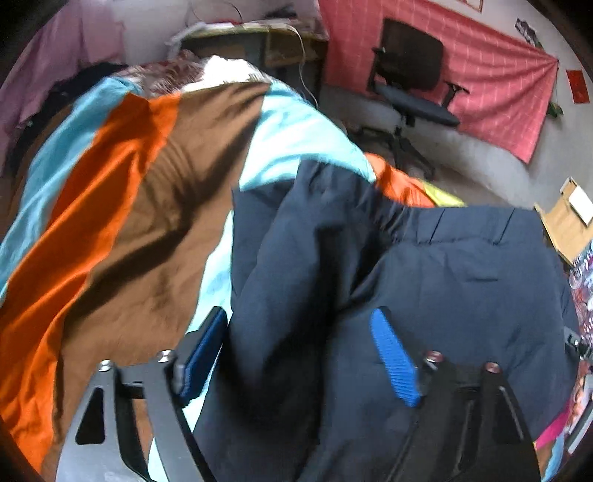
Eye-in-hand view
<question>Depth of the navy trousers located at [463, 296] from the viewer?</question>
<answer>0.117 meters</answer>
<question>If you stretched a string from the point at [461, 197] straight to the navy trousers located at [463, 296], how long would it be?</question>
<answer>1.623 meters</answer>
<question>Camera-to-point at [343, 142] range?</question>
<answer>0.350 meters</answer>
